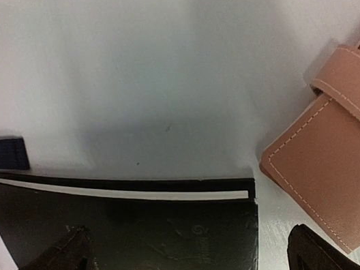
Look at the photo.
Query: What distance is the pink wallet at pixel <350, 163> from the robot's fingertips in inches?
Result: The fingertips are 2.8 inches from the pink wallet at pixel <350, 163>.
